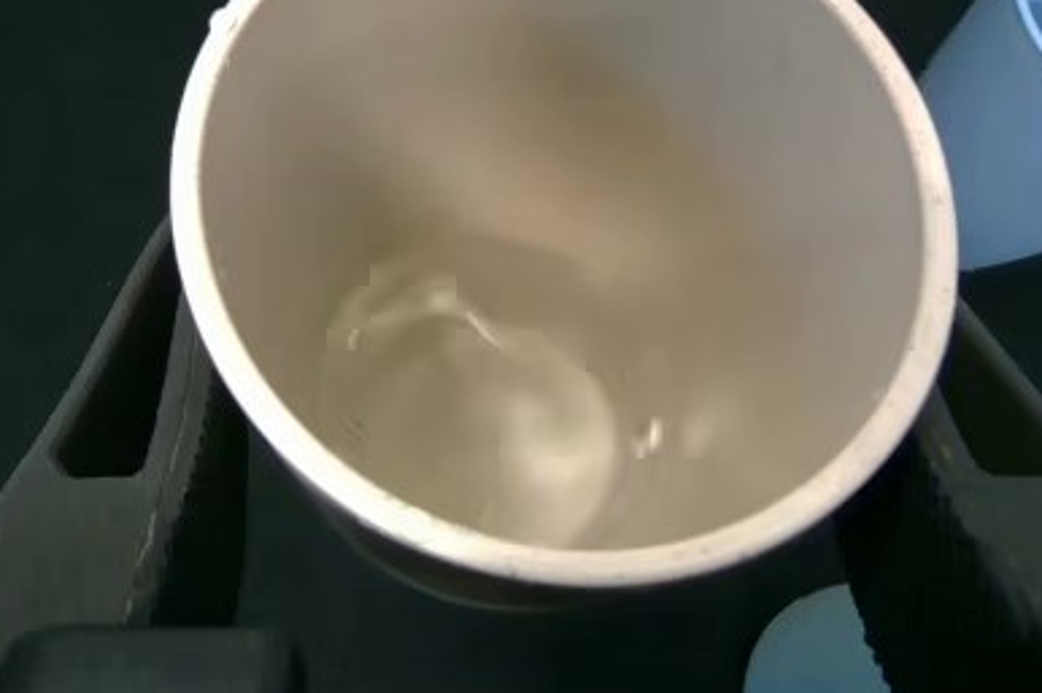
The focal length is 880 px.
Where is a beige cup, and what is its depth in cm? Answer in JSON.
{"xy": [552, 119], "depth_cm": 12.5}
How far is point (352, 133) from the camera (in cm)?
11.7
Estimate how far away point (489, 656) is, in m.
0.236
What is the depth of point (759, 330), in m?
0.111
